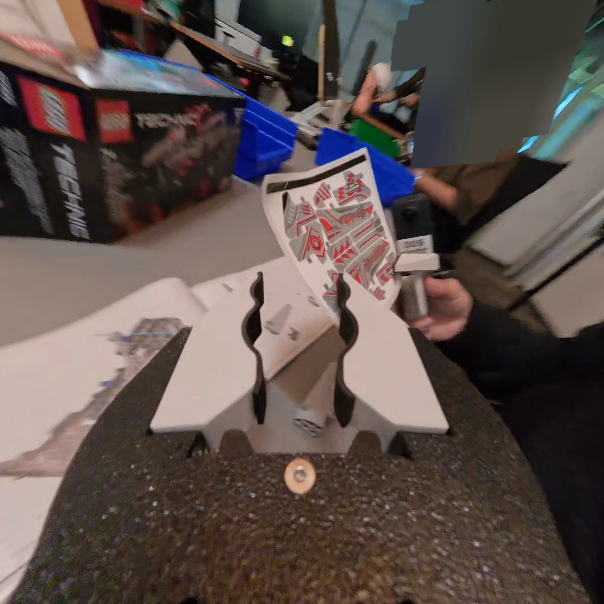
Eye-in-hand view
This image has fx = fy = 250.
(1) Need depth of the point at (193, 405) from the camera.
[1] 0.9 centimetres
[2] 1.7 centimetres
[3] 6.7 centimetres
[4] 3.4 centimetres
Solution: 3
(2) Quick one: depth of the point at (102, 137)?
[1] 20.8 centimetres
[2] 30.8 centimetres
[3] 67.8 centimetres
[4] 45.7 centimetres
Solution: 1
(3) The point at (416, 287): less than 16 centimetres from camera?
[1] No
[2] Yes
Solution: 1
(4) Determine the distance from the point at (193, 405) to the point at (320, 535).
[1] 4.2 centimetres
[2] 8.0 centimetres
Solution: 1
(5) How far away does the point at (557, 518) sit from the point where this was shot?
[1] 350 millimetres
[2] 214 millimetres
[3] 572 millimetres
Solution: 2
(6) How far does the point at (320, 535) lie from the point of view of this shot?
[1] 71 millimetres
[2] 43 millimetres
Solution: 2
